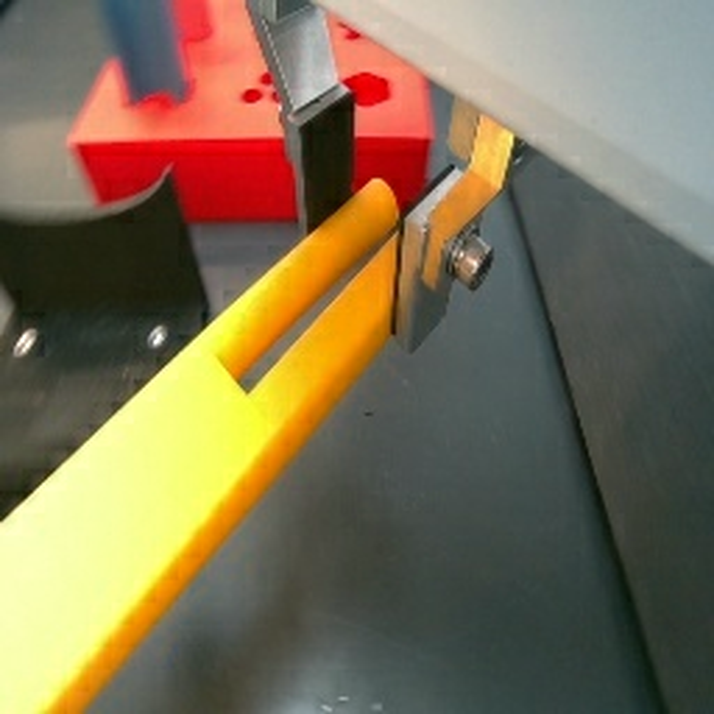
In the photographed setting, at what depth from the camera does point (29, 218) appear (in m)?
0.224

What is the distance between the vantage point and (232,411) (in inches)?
4.97

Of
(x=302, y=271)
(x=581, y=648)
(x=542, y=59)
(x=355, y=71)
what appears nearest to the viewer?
(x=542, y=59)

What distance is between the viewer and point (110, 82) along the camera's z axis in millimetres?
302

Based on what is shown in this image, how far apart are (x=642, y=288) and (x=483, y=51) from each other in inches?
7.80

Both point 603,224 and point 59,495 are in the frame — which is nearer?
point 59,495

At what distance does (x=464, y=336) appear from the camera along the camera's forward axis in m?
0.260

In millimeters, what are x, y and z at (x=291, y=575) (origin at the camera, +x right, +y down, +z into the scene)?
(-26, 75, 198)

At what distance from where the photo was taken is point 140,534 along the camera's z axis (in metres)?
0.108

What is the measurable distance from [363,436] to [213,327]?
0.369 ft

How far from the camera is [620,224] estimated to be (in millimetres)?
237

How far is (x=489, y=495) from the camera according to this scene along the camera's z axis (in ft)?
0.702

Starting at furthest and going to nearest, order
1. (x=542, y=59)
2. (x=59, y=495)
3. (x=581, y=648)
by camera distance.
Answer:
(x=581, y=648) → (x=59, y=495) → (x=542, y=59)

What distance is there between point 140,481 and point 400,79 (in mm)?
267

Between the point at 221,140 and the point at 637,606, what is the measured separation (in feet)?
0.931

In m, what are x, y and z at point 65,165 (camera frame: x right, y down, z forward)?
(-0.225, -0.114, 0.343)

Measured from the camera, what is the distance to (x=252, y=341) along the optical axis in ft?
0.460

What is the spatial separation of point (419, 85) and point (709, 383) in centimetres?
21.4

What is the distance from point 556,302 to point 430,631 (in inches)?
6.22

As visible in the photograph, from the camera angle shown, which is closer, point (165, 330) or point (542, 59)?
point (542, 59)

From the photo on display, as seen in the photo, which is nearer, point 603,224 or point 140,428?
point 140,428

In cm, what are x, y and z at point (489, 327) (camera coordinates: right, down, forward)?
(8.5, -1.3, 26.2)

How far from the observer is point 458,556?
20.1 centimetres
